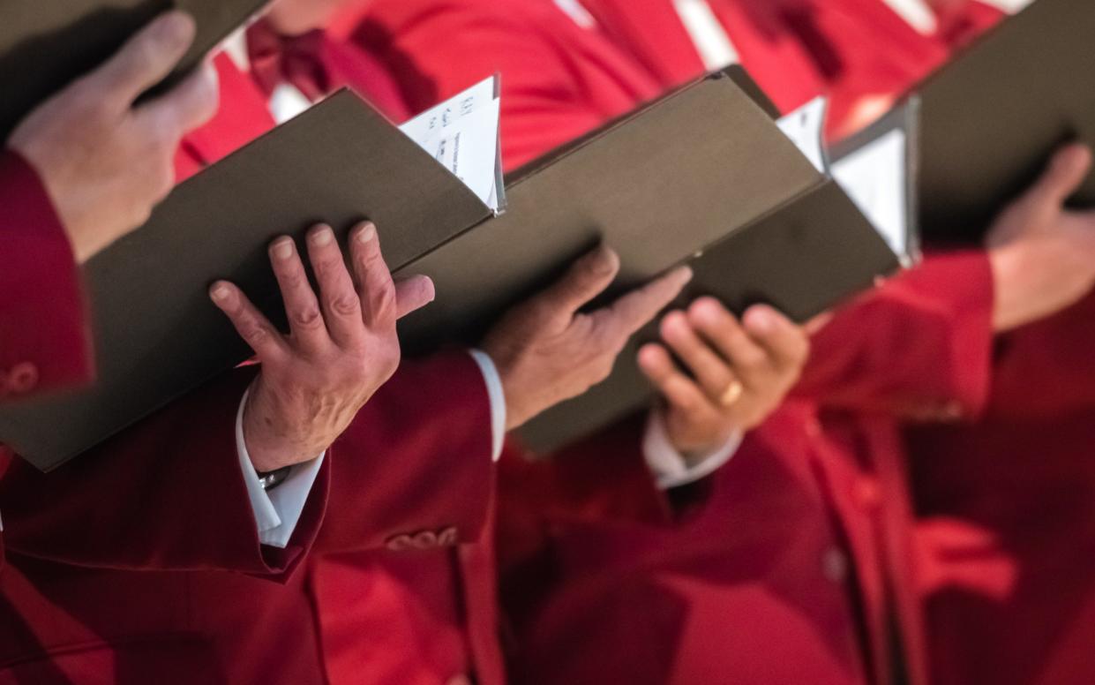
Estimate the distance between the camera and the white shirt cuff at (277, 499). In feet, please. 4.7 feet or so.
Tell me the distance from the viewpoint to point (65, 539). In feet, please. Point (65, 539) sits about 4.7 feet away.
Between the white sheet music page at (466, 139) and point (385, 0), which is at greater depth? Point (385, 0) is more distant.
